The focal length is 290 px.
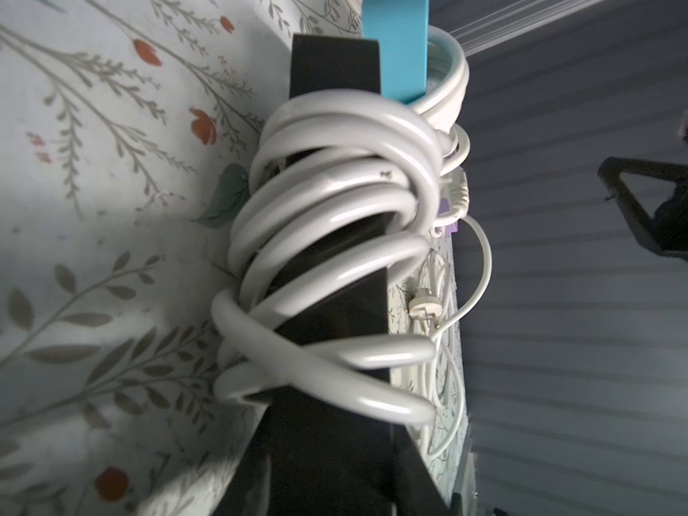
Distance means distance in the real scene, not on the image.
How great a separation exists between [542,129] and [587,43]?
0.141m

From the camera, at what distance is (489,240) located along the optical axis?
60.3 cm

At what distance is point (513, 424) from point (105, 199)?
2.407 ft

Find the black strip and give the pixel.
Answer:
(331, 66)

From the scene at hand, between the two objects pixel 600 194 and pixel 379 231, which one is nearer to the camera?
pixel 379 231

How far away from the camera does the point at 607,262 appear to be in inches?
20.60

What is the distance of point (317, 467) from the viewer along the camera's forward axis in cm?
6.6

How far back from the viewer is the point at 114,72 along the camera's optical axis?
76mm

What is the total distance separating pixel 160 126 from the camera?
86mm

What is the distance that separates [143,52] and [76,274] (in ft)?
0.210

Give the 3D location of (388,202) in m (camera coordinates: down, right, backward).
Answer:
(-0.014, 0.011, -0.076)

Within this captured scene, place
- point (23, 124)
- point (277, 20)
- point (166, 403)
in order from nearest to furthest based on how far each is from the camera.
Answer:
point (23, 124), point (166, 403), point (277, 20)

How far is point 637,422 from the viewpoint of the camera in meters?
0.514

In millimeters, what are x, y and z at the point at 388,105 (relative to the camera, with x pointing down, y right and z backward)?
(-36, 11, -74)

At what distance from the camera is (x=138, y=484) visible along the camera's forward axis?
75mm

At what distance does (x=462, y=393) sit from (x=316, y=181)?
0.489 m

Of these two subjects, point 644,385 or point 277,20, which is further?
point 644,385

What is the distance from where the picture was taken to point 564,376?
55.6cm
